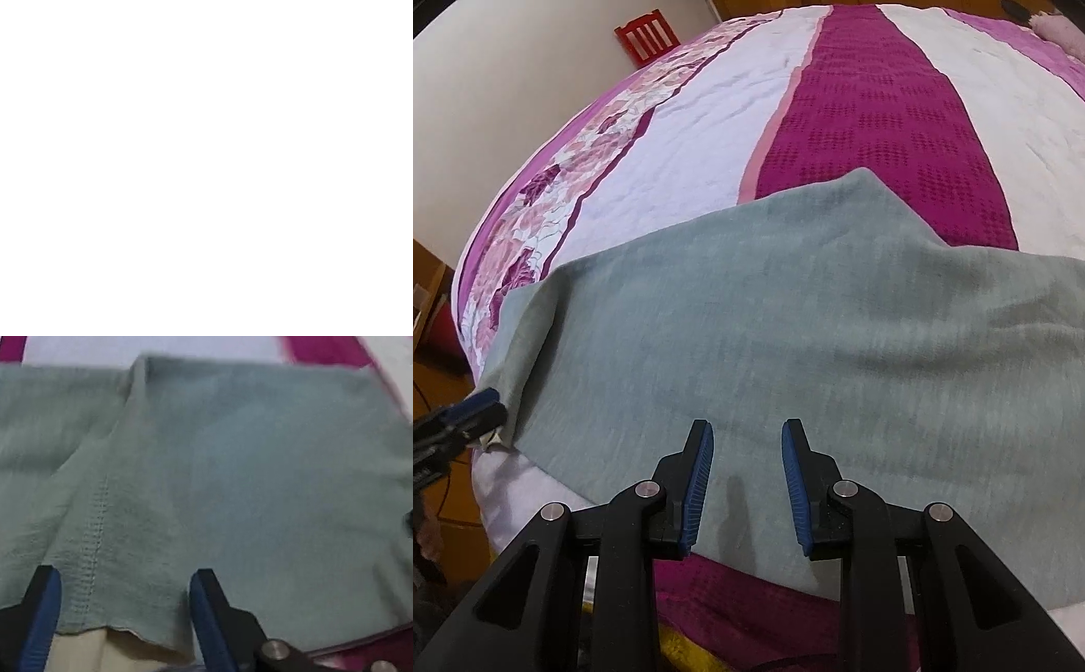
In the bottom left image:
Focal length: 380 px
Operator: Let me know the depth of point (387,542). Give it in mm. Answer in a sentence.
Robot: It's roughly 248 mm from the lens.
Operator: Let me know the depth of point (254,569). Give it in mm. Answer in a sentence.
Robot: It's roughly 189 mm from the lens.
Operator: Let me know the depth of point (288,578). Give it in mm. Answer in a sentence.
Robot: It's roughly 197 mm from the lens.
Operator: Let me know the depth of point (321,369). Give it in mm. Answer in a sentence.
Robot: It's roughly 303 mm from the lens.
Operator: Let me know the depth of point (397,458). Give it in mm. Answer in a sentence.
Robot: It's roughly 304 mm from the lens.
Operator: Let me know the depth of point (374,606). Give it in mm. Answer in a sentence.
Robot: It's roughly 219 mm from the lens.
Operator: Please verify whether the lens is less than 80 mm from point (176,442). True or false?
Robot: False.
Operator: What's the as-the-crow-flies distance from point (176,442) to point (397,458)? Give it in mm. Answer in a sentence.
Robot: I'd say 216 mm.
